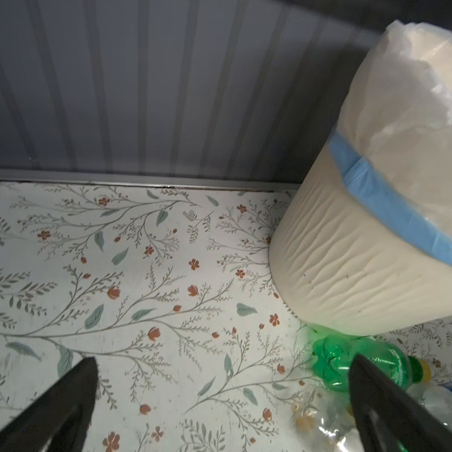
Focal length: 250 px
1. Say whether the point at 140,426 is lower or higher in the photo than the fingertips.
lower
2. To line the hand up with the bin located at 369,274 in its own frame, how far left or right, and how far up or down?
right 150 mm, then down 67 mm
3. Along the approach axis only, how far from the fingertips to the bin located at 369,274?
145 mm
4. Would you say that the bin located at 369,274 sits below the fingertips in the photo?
no
